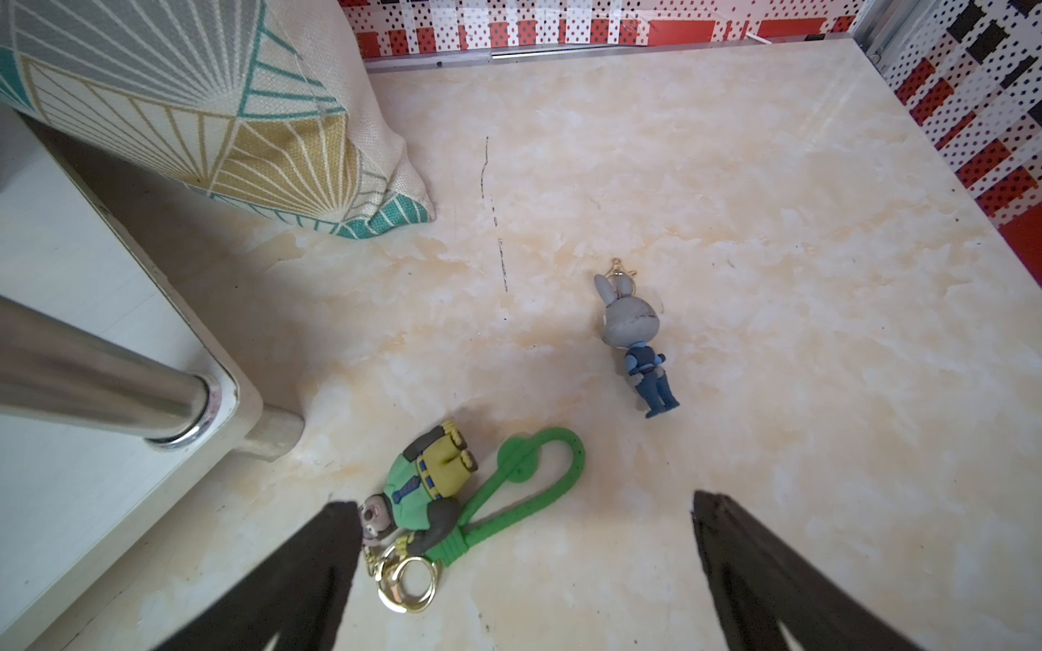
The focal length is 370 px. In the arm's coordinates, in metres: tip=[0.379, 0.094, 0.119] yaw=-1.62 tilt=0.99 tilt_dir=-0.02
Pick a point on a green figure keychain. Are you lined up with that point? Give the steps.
Green figure keychain: at (418, 505)
Going straight down, the gripper lands at: (535, 538)
Gap right in the image ≈ -0.058 m
Gap up in the image ≈ 0.013 m
Image right, in the arm's axes = (cos(yaw), sin(yaw)) = (cos(-1.62), sin(-1.62)) = (-0.049, -0.999)
Image up, in the arm's axes = (-sin(yaw), cos(yaw)) = (0.999, -0.049)
Move = gap right × image right + gap up × image up = -0.058 × (-0.049, -0.999) + 0.013 × (0.999, -0.049) = (0.016, 0.057) m
New position = tip + move = (0.379, 0.094) + (0.016, 0.057) = (0.395, 0.151) m
Distance to move = √(0.016² + 0.057²) = 0.059 m
Lined up (within 0.02 m)? 0.059 ≥ 0.02, so no
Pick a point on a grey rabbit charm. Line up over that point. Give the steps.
Grey rabbit charm: at (631, 319)
Going straight down, the gripper lands at: (535, 538)
Gap right in the image ≈ 0.056 m
Gap up in the image ≈ 0.102 m
Image right, in the arm's axes = (cos(yaw), sin(yaw)) = (cos(-1.62), sin(-1.62)) = (-0.049, -0.999)
Image up, in the arm's axes = (-sin(yaw), cos(yaw)) = (0.999, -0.049)
Move = gap right × image right + gap up × image up = 0.056 × (-0.049, -0.999) + 0.102 × (0.999, -0.049) = (0.099, -0.061) m
New position = tip + move = (0.379, 0.094) + (0.099, -0.061) = (0.478, 0.033) m
Distance to move = √(0.099² + (-0.061)²) = 0.116 m
Lined up already (within 0.02 m)? 0.116 ≥ 0.02, so no
